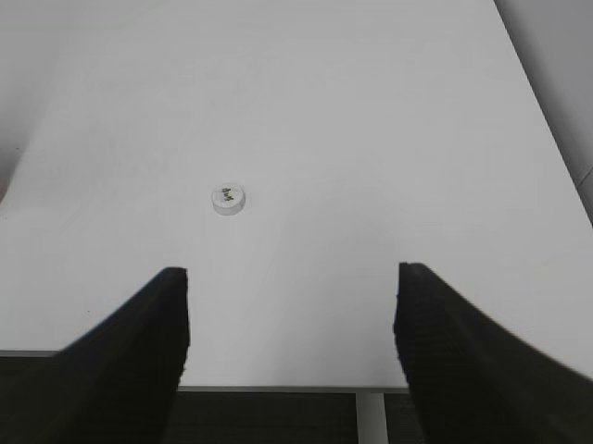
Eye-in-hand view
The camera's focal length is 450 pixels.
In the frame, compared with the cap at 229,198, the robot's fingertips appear lower.
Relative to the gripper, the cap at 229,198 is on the left.
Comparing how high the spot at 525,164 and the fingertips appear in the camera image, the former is higher.
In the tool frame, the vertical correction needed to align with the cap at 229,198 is 0.091 m down.
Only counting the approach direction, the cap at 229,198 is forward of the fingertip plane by 0.278 m.
